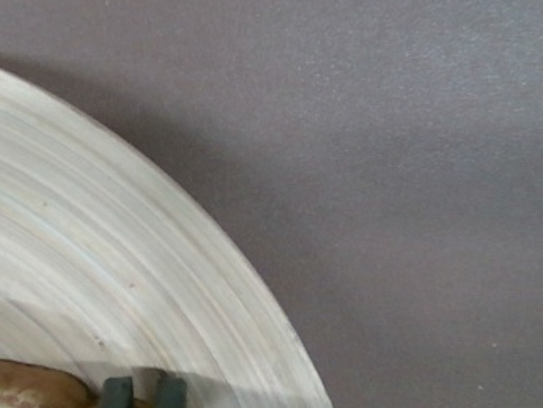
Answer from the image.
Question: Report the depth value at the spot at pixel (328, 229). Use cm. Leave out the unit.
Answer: 19.0

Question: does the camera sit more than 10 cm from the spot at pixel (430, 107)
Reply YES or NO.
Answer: YES

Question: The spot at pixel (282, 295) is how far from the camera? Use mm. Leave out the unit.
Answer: 191

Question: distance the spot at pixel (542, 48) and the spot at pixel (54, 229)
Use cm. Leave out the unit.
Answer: 14.9

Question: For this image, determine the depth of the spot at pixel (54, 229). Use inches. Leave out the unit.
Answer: 5.5

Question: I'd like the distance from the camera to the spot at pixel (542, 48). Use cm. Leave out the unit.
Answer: 19.0

